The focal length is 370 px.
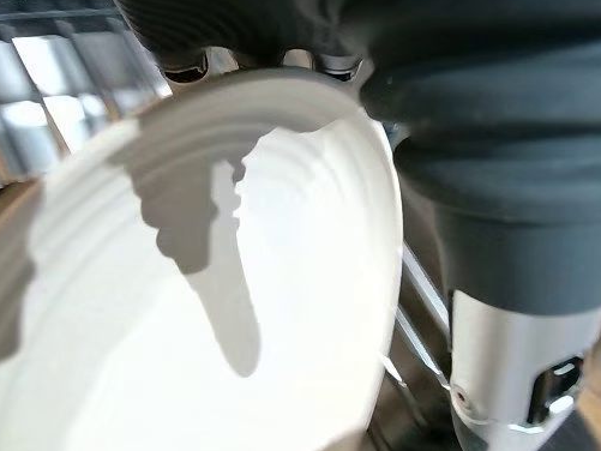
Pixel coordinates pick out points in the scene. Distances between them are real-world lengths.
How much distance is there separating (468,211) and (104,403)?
0.142m

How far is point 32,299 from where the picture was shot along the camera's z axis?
110mm

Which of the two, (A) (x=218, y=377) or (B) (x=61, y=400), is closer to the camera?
(B) (x=61, y=400)

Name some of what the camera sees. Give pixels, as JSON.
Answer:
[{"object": "plate", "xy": [181, 372]}]

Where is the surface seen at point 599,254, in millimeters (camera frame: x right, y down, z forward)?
(55, 6, 71)

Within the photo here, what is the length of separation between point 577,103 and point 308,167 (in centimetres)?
10.6

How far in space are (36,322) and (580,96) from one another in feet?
0.479

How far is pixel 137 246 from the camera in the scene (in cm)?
13.4

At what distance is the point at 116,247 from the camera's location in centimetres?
12.7

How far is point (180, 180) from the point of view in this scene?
0.439 feet

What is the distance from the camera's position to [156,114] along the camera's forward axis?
104 millimetres

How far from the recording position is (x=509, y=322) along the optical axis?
8.4cm

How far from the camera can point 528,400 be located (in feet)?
0.303

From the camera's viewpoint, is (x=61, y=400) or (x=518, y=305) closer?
(x=518, y=305)

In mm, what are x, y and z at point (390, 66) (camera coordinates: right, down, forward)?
(17, -29, 72)

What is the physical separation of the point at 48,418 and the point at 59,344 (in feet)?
0.077

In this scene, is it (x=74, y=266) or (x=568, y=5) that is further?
(x=74, y=266)

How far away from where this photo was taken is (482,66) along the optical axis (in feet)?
0.216
